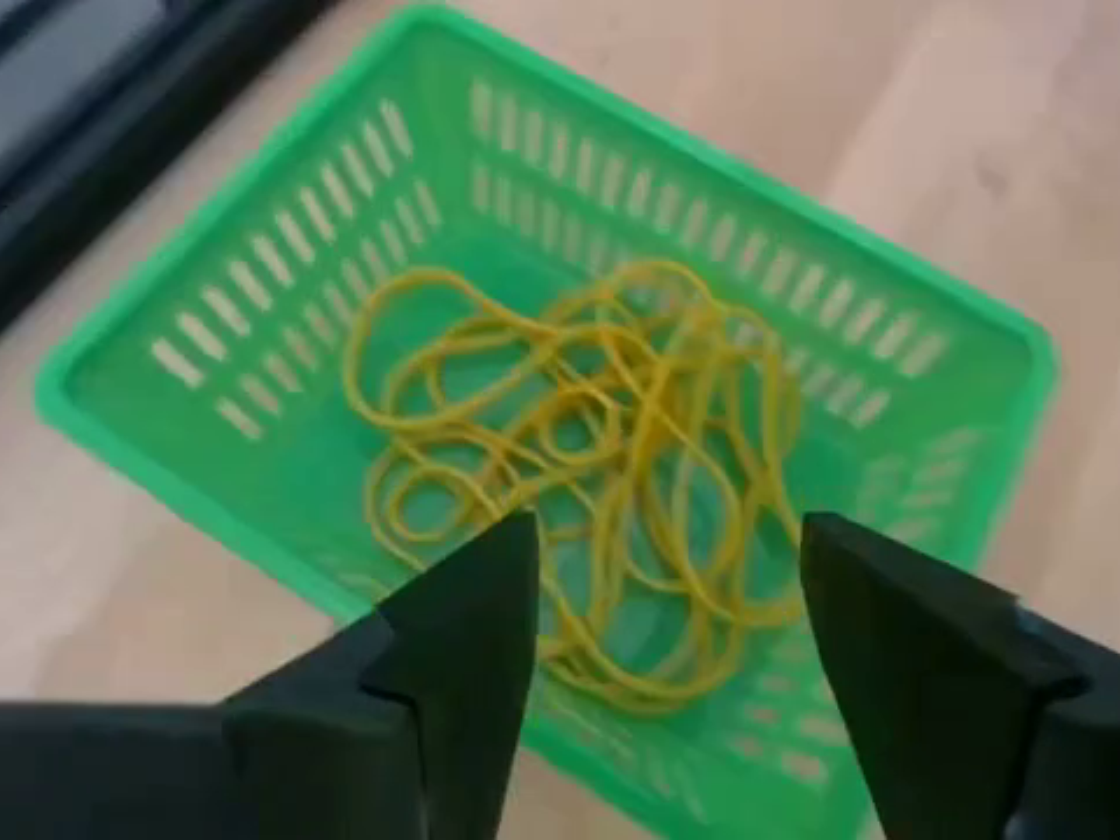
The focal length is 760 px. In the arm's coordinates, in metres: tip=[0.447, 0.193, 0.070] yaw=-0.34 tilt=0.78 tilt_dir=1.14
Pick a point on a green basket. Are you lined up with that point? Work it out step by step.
Green basket: at (463, 162)
Spot straight below the gripper: (621, 635)
Offset right in the picture ≈ -0.040 m
Offset up in the picture ≈ 0.106 m
Picture right, in the arm's axes = (cos(yaw), sin(yaw)) = (cos(-0.34), sin(-0.34)) = (0.943, -0.333)
Picture up, in the arm's axes = (-sin(yaw), cos(yaw)) = (0.333, 0.943)
Move = offset right * picture right + offset up * picture up = -0.040 * (0.943, -0.333) + 0.106 * (0.333, 0.943) = (-0.002, 0.113) m
Goal = tip + move = (0.447, 0.193) + (-0.002, 0.113) = (0.445, 0.306) m
Length of the move = sqrt((-0.002)^2 + 0.113^2) = 0.113 m
Lined up (within 0.02 m)? 0.113 >= 0.02, so no
